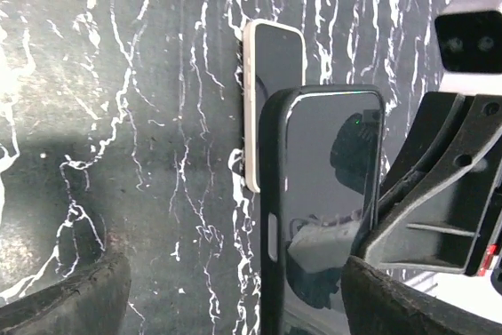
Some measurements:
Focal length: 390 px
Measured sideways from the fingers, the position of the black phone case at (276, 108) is 15 millimetres to the right.
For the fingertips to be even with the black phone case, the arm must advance 29 millimetres.
